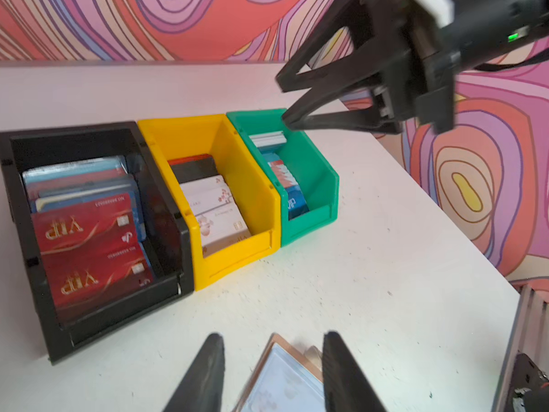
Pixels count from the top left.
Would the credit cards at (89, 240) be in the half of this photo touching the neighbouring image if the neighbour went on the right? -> No
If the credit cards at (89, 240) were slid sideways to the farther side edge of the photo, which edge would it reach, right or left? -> Right
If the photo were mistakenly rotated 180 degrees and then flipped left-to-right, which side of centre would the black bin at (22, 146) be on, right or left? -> Left
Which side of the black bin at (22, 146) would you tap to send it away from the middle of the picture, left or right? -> Right
